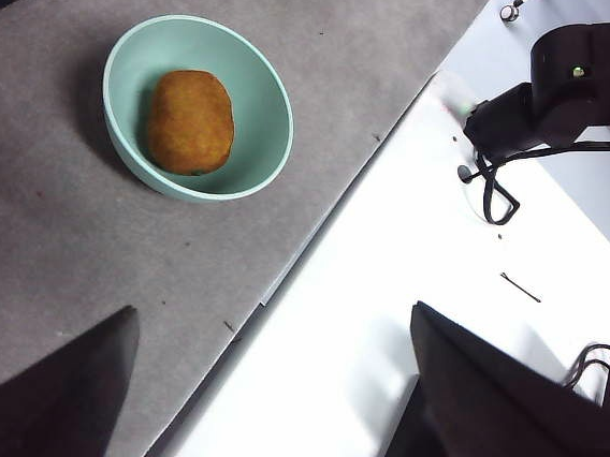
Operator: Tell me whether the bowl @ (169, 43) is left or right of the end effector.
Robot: Confirmed: left.
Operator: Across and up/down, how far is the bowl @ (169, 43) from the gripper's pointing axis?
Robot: It's 0.070 m to the left and 0.055 m up.
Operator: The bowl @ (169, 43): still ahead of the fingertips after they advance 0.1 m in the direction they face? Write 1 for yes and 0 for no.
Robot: 1
